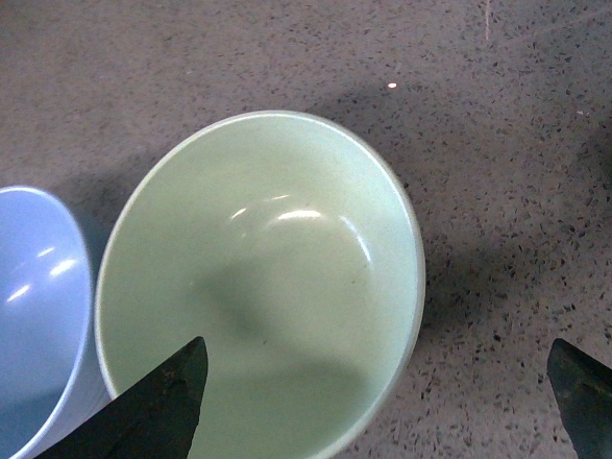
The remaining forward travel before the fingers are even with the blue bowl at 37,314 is 0.107 metres.
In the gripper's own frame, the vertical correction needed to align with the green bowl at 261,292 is 0.041 metres down.
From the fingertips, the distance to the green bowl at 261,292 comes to 0.101 metres.
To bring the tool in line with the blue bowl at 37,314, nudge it left.
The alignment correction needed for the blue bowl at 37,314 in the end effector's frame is 0.175 metres left and 0.075 metres down.
